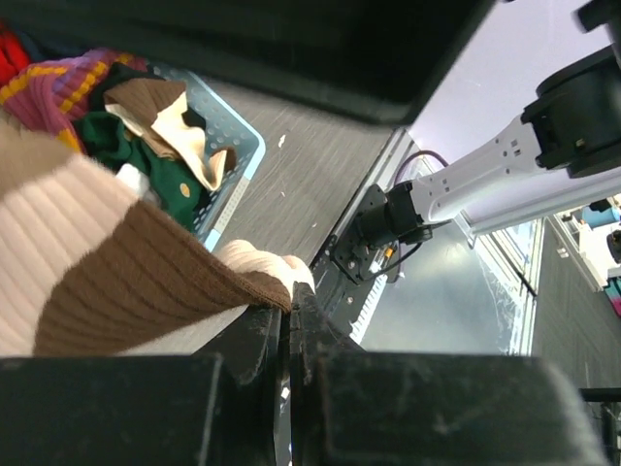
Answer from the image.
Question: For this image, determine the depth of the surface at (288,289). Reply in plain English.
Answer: From where the picture was taken, the surface at (288,289) is about 0.131 m away.

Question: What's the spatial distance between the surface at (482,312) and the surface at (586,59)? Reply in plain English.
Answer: Taking depth into account, the surface at (482,312) and the surface at (586,59) are 0.625 m apart.

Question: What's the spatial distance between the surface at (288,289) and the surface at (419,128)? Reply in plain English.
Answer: As the crow flies, the surface at (288,289) to the surface at (419,128) is 0.839 m.

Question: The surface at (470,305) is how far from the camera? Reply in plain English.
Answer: The distance between the camera and the surface at (470,305) comes out to 0.876 m.

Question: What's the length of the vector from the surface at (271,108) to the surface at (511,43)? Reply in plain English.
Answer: The surface at (271,108) and the surface at (511,43) are 0.425 m apart.

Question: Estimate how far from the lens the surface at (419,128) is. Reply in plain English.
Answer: Seen from the camera, the surface at (419,128) lies at a depth of 0.900 m.

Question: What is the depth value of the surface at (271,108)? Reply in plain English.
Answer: Seen from the camera, the surface at (271,108) lies at a depth of 0.653 m.

